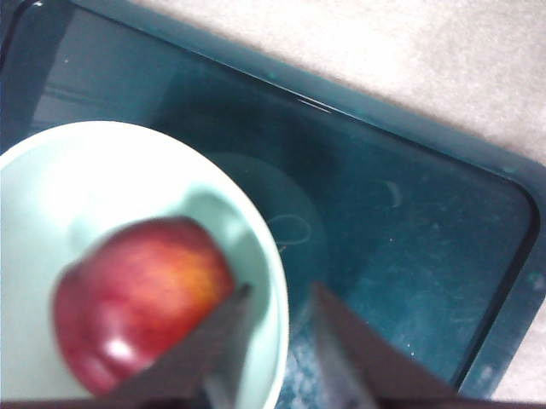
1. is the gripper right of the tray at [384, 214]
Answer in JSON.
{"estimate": false}
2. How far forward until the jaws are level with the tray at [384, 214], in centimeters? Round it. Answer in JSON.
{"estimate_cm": 4}
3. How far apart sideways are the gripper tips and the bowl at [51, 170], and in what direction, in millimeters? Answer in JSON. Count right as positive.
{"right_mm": -75}
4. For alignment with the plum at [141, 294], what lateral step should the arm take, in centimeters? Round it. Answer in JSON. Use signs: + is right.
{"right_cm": -4}
